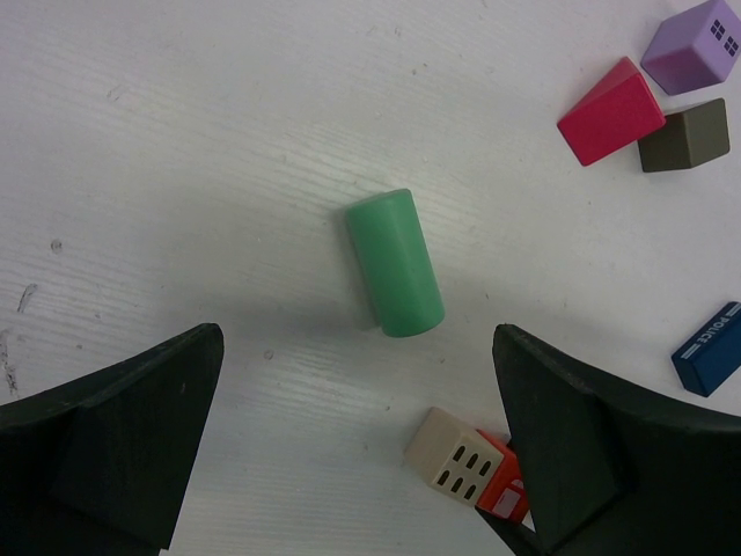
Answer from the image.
- which way to nudge the arm for the green cylinder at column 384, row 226, left or right
A: left
B: right
- B
- What's the along-axis gap between the gripper tips and the olive block at column 692, row 138?
A: 2 in
B: 3 in
C: 5 in
- C
- How far is the magenta block at column 692, row 52 beyond where the jaws currently end, along the gripper axis?
A: 2 in
B: 6 in
C: 9 in
D: 4 in
- B
- How far are the gripper fingertips from the tan cube?
A: 3 in
B: 2 in
- A
- The blue block at column 709, row 358 sits on which side of the fingers, left or right?
A: right
B: left
- A
- how far in front of the tool tip is the green cylinder, along the approach
Use inches. No need to be exact.
- 2 in.
- How far must the arm move sideways so the gripper is aligned with the olive block at column 692, row 138?
A: left: 7 in
B: right: 7 in
- B
- What is the lateral distance, with direction, from the gripper tips to the magenta block at column 692, row 52?
A: left: 6 in
B: right: 6 in
- B
